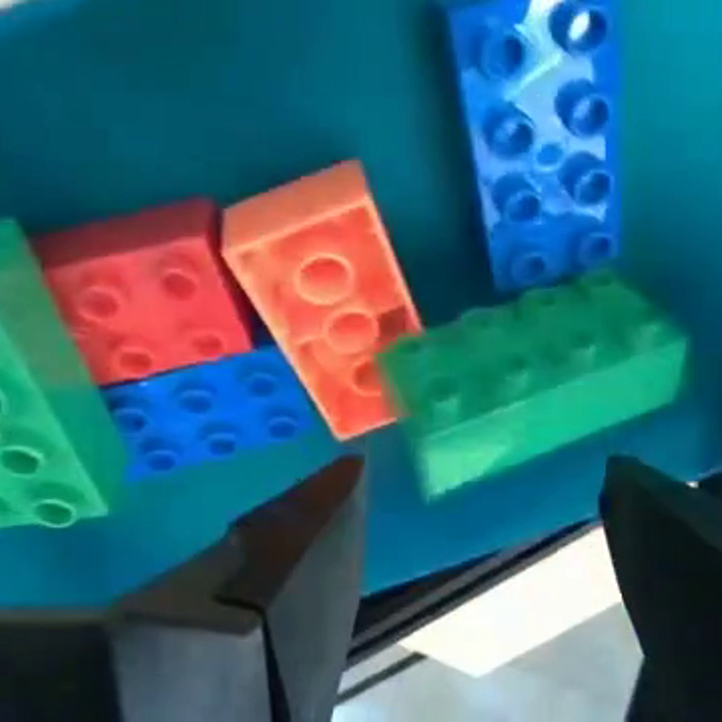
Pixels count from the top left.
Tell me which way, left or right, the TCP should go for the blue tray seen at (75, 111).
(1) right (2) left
(2) left
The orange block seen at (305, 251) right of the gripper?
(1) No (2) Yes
(1) No
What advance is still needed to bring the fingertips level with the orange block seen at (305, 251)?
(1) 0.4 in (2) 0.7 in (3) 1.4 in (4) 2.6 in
(3) 1.4 in
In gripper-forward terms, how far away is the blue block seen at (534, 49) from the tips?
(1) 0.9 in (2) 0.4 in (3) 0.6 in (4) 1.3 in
(4) 1.3 in
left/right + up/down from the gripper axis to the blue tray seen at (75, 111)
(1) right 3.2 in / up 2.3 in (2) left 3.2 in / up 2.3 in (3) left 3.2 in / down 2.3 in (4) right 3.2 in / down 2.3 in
(2) left 3.2 in / up 2.3 in
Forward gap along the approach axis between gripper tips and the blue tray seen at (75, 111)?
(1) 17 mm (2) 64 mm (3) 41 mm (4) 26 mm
(3) 41 mm
